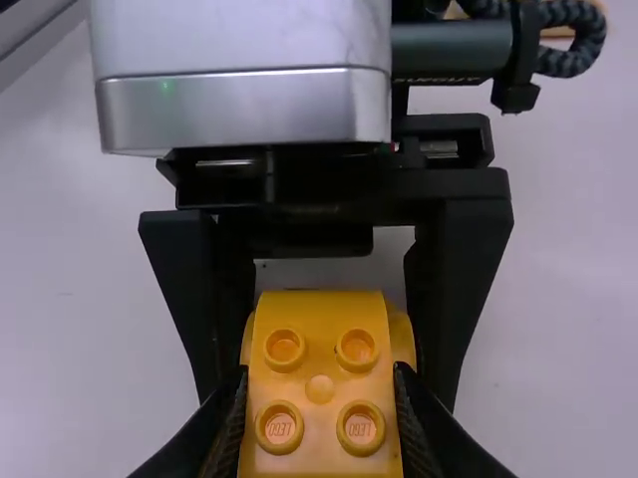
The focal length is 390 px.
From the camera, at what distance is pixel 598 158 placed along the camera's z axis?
0.226 m

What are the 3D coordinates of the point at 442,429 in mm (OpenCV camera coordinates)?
(20, 31, 65)

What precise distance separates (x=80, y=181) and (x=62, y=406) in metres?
0.136

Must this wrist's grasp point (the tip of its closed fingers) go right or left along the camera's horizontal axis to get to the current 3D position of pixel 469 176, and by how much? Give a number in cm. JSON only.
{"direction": "right", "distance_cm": 4.0}

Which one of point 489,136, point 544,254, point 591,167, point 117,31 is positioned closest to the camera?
point 117,31

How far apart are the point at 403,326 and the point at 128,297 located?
127 millimetres

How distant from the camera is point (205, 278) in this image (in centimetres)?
11.0

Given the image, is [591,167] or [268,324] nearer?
[268,324]

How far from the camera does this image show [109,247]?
0.193 metres

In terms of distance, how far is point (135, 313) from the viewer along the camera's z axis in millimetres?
168

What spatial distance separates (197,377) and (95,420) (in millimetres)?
59

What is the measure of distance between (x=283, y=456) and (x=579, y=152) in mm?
248

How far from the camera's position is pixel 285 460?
0.211 ft

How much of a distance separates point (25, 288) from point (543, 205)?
0.257 metres

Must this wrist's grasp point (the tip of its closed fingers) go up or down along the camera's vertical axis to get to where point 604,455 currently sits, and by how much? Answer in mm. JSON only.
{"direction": "down", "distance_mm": 35}

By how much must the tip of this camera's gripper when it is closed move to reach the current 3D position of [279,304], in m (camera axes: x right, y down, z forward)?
(-0.011, -0.020, 0.003)

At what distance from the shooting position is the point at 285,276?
0.178 m

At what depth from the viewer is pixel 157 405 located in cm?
14.2

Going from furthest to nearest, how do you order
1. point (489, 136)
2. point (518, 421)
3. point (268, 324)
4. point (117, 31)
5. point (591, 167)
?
point (591, 167)
point (518, 421)
point (489, 136)
point (268, 324)
point (117, 31)

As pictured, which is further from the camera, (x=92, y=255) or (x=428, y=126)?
(x=92, y=255)

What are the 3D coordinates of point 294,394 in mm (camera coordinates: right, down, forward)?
(-6, 32, 84)

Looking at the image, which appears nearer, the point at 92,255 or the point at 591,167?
the point at 92,255

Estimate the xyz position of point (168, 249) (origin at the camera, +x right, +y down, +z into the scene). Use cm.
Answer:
(-4.3, 0.2, 11.0)

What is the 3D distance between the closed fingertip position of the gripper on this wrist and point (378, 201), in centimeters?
5.1

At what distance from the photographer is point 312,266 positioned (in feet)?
0.596

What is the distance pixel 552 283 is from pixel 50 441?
0.678ft

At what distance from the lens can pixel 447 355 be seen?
0.108 m
